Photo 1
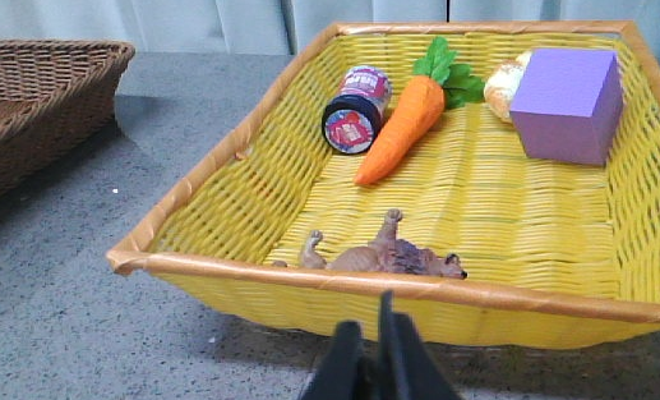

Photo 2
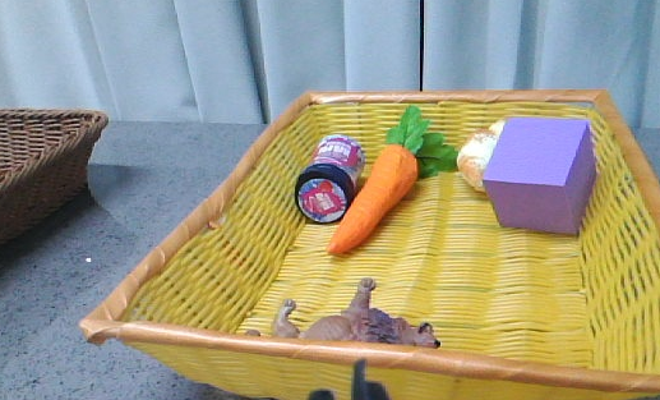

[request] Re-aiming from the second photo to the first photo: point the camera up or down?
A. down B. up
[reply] A.
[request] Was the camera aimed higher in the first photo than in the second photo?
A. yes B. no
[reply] B.
